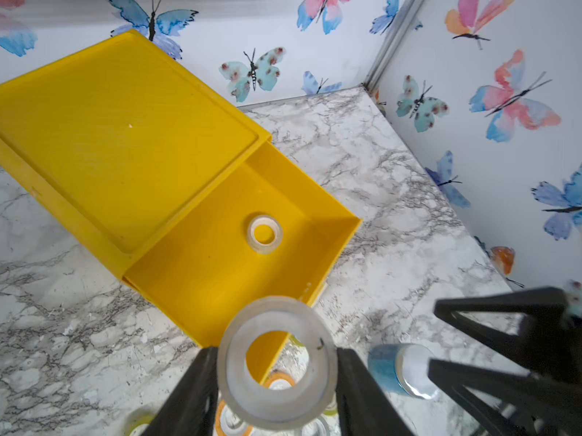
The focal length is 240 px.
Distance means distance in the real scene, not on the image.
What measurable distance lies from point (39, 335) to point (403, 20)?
35.43 inches

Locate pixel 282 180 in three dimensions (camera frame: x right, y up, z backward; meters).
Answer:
(-0.011, 0.042, -0.296)

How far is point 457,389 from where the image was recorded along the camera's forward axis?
0.160 m

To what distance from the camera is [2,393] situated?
27.2cm

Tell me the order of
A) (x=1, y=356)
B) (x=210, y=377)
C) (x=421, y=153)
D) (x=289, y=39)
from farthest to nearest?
(x=421, y=153)
(x=289, y=39)
(x=1, y=356)
(x=210, y=377)

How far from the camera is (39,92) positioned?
20.9 centimetres

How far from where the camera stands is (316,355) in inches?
3.65

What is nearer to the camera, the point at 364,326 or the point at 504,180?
the point at 364,326

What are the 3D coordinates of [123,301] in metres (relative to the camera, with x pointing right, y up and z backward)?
(-0.251, -0.117, -0.347)

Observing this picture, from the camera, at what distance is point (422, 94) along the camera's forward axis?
2.096 ft

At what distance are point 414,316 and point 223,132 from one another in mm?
449

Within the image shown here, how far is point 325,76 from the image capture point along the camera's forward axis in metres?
0.667

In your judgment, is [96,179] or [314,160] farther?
[314,160]

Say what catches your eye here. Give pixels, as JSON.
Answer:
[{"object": "open yellow drawer", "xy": [341, 242]}, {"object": "colourless tape ring", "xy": [275, 317]}, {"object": "matching ring", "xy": [264, 233]}]

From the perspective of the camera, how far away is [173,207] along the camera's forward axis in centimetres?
20.0

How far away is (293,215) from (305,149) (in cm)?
29.8

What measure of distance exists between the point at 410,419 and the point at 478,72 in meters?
0.635

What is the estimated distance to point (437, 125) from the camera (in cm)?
63.4
